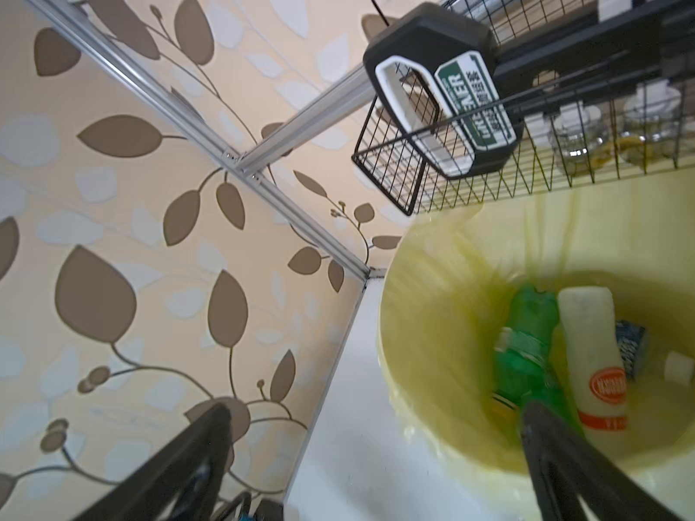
Locate the green bottle and estimate the distance from the camera (mm). -> (525,343), 345 mm
